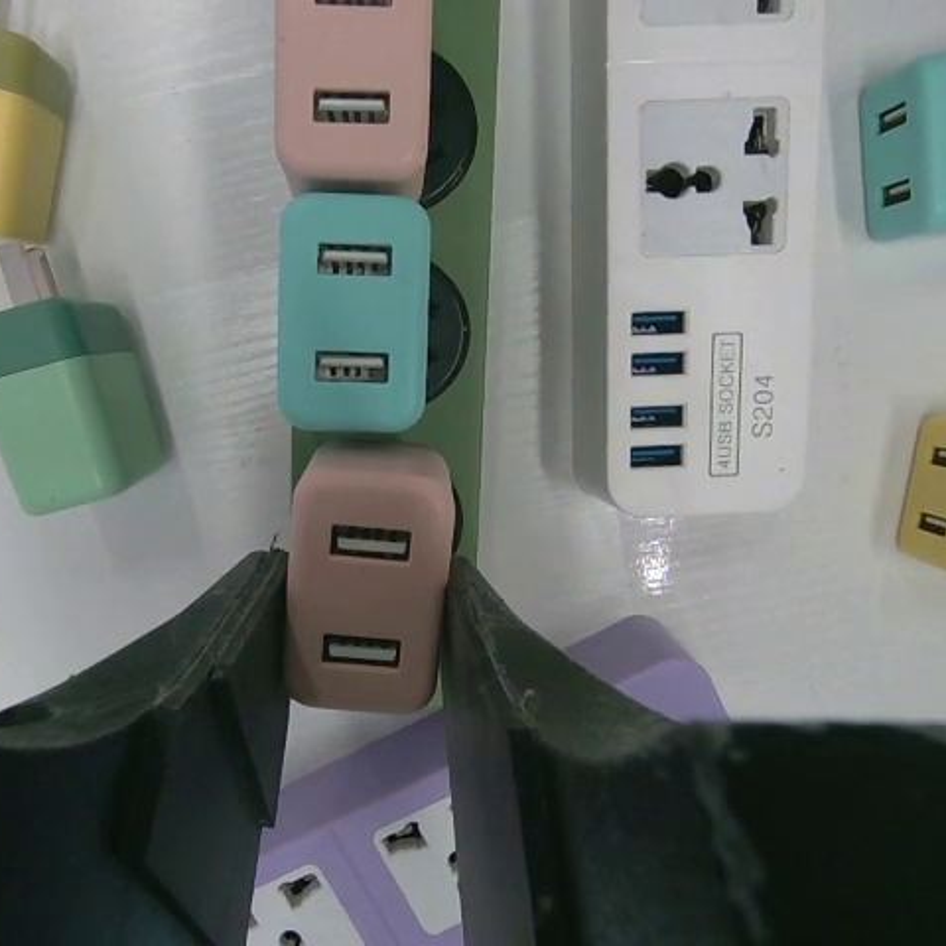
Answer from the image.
Query: With +z pointing forward from the camera, does the brown-pink plug have the lesser z coordinate compared with the green power strip?
Result: yes
Query: With view-space z negative in front of the camera, would the green power strip or the brown-pink plug have a z of greater magnitude? Answer the green power strip or the brown-pink plug.
Result: the green power strip
